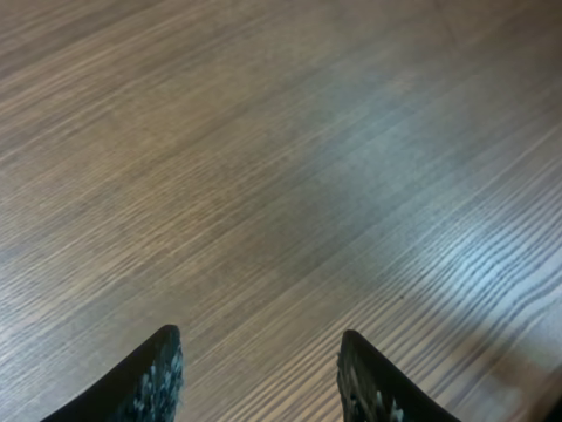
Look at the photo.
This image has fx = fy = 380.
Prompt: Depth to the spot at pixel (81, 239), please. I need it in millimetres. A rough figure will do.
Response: 252

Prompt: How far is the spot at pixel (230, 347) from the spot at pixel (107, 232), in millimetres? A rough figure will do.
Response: 122

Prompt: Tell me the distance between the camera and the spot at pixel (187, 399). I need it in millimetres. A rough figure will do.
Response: 271

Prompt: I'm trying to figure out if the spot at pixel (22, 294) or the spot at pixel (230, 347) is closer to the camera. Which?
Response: spot at pixel (22, 294)

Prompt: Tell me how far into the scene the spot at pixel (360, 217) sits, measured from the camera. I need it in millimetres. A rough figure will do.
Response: 324

